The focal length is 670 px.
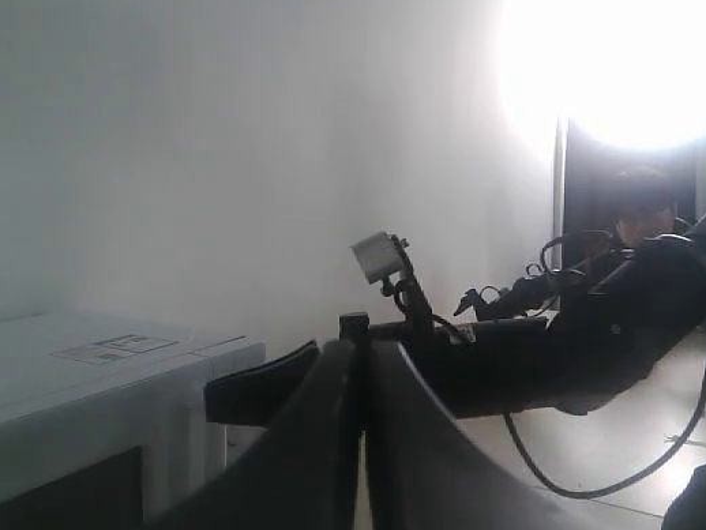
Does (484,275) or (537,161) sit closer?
(484,275)

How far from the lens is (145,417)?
51.3 cm

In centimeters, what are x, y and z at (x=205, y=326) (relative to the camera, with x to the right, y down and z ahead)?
(-22.4, 9.2, 102.6)

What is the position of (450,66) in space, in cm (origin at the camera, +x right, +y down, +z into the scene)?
(24.4, -49.8, 165.9)

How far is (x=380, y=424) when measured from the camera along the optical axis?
88 millimetres

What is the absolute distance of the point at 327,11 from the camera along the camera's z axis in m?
1.215

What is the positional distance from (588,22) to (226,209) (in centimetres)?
189.1

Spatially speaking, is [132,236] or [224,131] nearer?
[132,236]

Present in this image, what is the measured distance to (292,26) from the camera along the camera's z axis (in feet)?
3.730

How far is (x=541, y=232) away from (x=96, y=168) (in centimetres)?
183.4

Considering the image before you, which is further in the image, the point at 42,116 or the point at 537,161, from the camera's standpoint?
the point at 537,161

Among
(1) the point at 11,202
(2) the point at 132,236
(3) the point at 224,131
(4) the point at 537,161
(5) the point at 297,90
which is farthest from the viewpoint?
(4) the point at 537,161

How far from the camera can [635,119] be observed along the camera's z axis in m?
2.375

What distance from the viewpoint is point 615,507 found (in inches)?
33.86

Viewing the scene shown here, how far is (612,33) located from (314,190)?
5.432 ft

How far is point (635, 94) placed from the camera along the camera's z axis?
7.734 feet

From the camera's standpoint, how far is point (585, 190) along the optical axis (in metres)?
2.516

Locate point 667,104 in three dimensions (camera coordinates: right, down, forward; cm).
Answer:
(108.8, -55.7, 229.9)

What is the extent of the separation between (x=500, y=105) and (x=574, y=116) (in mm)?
674

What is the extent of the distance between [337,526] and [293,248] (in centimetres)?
113.4

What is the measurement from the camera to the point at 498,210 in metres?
2.012

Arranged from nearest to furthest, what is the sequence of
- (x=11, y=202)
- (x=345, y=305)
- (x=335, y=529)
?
(x=335, y=529)
(x=11, y=202)
(x=345, y=305)

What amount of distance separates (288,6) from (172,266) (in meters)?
0.490
